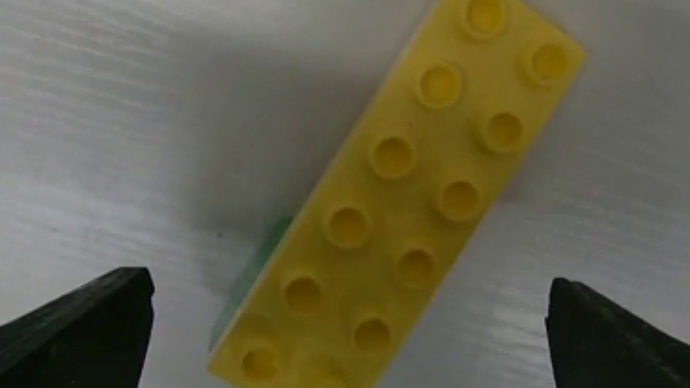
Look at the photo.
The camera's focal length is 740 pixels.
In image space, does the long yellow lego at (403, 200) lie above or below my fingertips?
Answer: The long yellow lego at (403, 200) appears above the fingertips in the photo.
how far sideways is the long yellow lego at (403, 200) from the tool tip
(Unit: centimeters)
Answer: The sideways correction needed to align the end effector with the long yellow lego at (403, 200) is 1.2 cm to the right.
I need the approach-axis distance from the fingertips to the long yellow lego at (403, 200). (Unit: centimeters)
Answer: Along the tool axis, the long yellow lego at (403, 200) sits beyond the tool tip by 1.3 cm.
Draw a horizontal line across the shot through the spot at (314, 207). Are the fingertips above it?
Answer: No.
